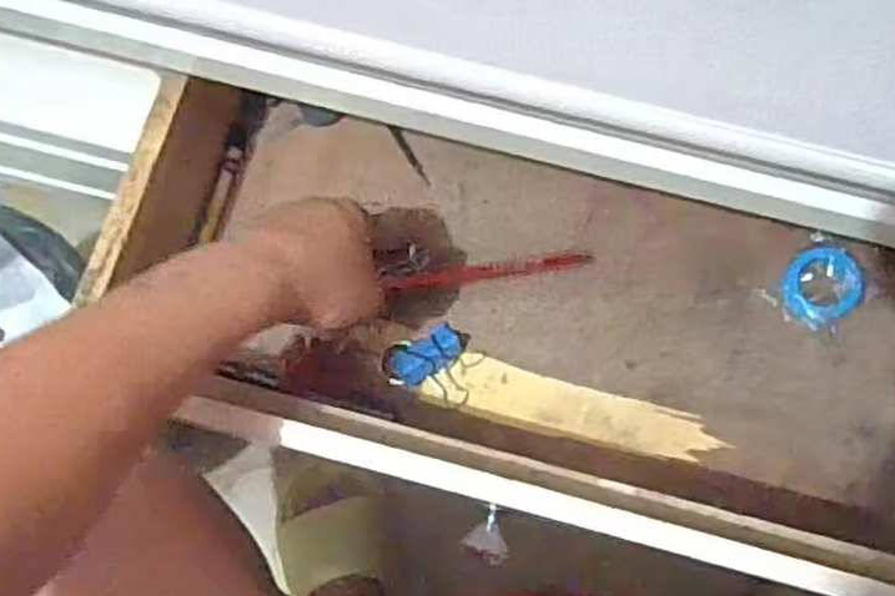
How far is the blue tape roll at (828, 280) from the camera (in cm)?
52.1
